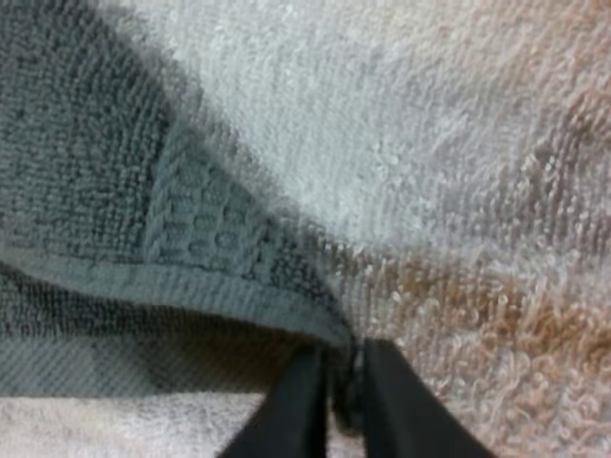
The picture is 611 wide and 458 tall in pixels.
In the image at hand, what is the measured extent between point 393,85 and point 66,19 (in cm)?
8.0

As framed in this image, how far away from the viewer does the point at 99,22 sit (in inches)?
5.58

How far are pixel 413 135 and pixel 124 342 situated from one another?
0.09 m

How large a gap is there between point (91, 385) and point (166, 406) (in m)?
0.02

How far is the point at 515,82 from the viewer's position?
123 mm

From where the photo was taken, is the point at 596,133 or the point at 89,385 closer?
the point at 596,133

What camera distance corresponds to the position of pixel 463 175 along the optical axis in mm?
129

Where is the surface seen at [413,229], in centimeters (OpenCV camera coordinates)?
(2.3, -0.2, 13.4)

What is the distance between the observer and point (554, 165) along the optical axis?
12.4 cm

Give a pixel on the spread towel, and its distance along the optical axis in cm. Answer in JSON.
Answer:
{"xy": [115, 190], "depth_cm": 13.8}

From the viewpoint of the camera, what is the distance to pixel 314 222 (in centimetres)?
14.0

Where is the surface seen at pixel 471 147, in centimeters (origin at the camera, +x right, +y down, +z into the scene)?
(3.5, -2.0, 12.8)

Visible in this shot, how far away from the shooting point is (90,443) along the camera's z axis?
0.17 m

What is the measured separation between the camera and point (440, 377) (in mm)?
138

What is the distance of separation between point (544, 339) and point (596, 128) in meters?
0.05

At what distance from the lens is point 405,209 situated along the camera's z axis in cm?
13.4
